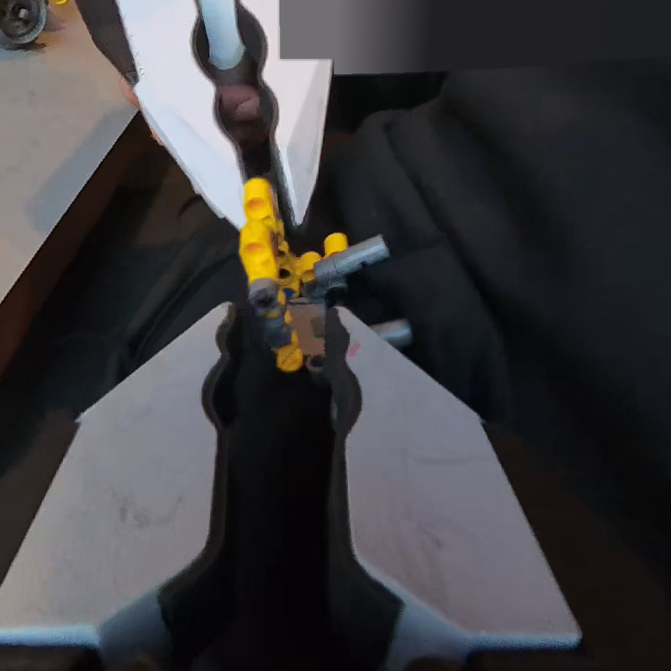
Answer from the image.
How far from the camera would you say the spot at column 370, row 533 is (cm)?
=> 7.5
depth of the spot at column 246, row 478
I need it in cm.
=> 17.0
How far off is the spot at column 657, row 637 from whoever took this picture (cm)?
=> 6.5
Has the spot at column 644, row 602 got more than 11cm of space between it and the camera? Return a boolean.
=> false
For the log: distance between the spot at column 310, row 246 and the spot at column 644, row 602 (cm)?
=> 17.2
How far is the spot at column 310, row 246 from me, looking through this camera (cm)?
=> 22.1
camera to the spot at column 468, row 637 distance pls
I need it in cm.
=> 6.3
